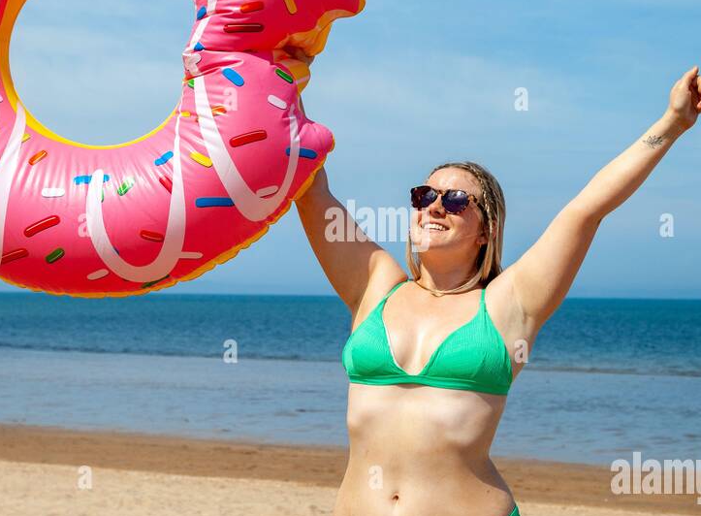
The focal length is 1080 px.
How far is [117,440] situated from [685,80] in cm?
1071

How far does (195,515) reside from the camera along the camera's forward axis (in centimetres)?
806

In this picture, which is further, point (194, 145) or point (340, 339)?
point (340, 339)

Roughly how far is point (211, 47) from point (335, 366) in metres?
23.2

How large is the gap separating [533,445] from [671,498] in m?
2.73

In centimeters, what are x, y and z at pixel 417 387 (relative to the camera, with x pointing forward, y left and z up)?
(255, -16, -31)

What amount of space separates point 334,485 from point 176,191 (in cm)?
714

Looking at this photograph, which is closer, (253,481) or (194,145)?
(194,145)

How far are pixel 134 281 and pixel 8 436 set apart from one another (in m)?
10.5

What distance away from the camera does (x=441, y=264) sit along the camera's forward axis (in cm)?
273

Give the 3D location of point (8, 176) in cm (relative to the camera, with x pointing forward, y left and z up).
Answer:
(294, 92, 22)

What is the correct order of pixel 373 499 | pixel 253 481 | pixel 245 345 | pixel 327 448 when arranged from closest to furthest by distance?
1. pixel 373 499
2. pixel 253 481
3. pixel 327 448
4. pixel 245 345

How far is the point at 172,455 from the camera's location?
11.4 metres

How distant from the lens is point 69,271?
2.93m

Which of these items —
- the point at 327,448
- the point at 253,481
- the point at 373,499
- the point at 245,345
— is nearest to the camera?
the point at 373,499

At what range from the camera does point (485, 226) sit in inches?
108

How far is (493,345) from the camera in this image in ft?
8.30

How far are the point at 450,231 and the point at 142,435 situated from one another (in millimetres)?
10781

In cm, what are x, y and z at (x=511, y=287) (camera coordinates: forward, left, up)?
(262, -39, -7)

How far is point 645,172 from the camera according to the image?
2586 mm

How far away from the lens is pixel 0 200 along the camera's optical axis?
115 inches

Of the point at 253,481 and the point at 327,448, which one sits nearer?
the point at 253,481

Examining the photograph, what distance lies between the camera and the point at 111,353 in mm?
29985
